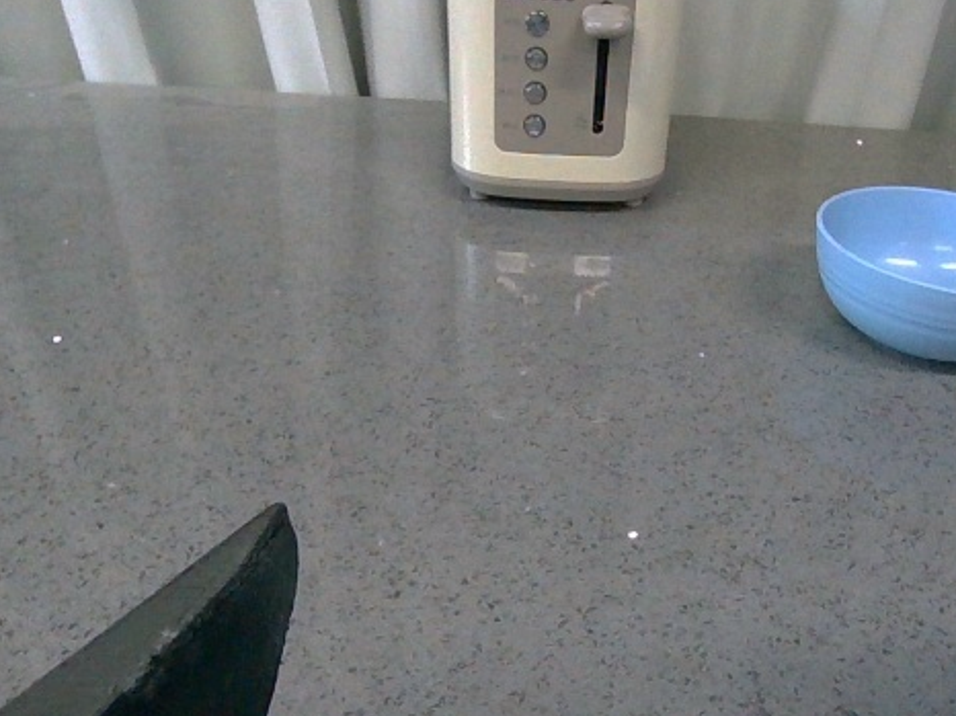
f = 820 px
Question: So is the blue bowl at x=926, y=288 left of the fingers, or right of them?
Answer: right

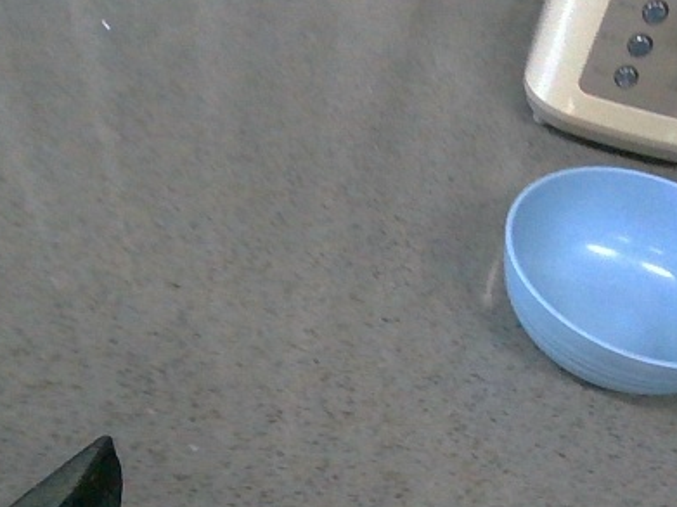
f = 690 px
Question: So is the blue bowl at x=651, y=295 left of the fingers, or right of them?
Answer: right

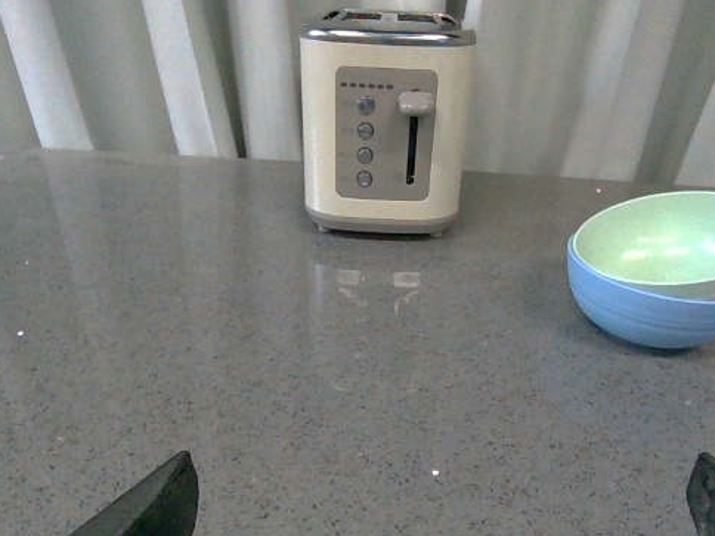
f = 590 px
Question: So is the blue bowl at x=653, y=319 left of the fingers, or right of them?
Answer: right

